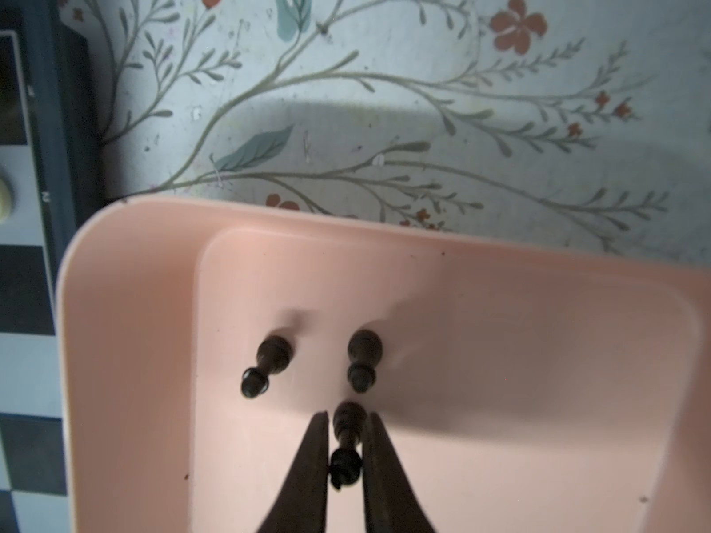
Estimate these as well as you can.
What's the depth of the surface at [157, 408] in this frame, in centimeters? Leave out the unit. 9.8
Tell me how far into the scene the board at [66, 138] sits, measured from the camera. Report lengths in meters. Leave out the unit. 0.079
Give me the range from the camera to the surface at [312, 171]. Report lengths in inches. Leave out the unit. 3.9
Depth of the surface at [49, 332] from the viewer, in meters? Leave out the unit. 0.092
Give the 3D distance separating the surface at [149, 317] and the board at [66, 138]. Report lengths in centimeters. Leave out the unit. 5.2
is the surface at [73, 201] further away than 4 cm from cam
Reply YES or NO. YES.
